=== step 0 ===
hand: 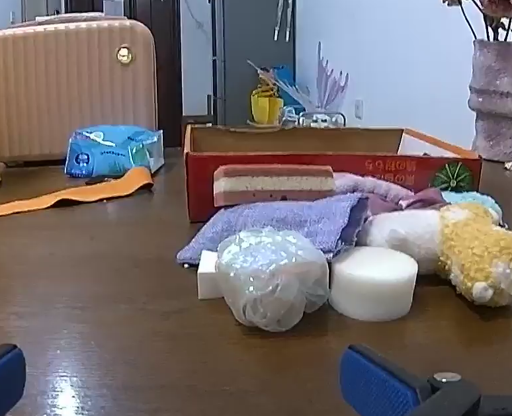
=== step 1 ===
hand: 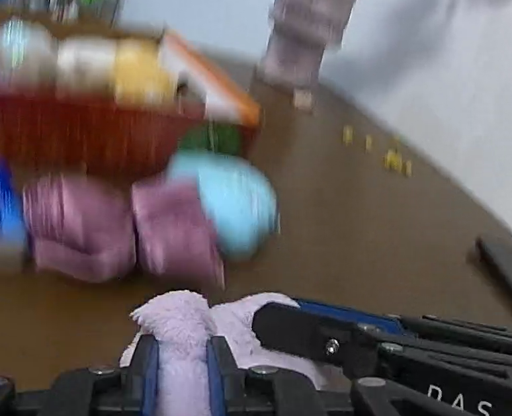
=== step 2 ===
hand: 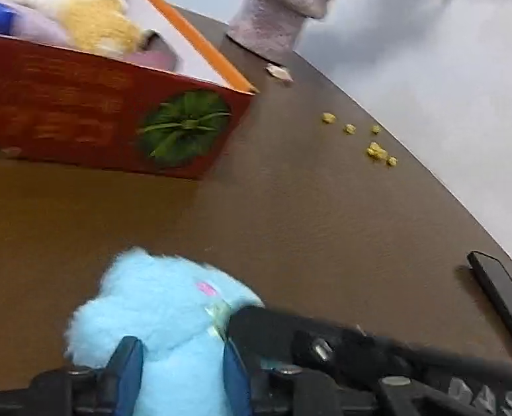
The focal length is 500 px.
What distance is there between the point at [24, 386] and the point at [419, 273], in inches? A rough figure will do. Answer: 13
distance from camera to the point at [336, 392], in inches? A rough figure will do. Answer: 4
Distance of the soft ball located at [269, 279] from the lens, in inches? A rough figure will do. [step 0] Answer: 11
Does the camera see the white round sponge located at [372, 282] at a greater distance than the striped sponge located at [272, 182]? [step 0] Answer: no
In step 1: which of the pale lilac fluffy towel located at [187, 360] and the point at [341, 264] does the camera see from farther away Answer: point at [341, 264]
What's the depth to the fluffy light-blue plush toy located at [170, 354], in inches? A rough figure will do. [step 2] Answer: 5
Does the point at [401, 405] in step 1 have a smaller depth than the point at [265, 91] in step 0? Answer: yes
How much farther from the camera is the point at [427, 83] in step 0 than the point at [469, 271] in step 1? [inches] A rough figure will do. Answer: 43
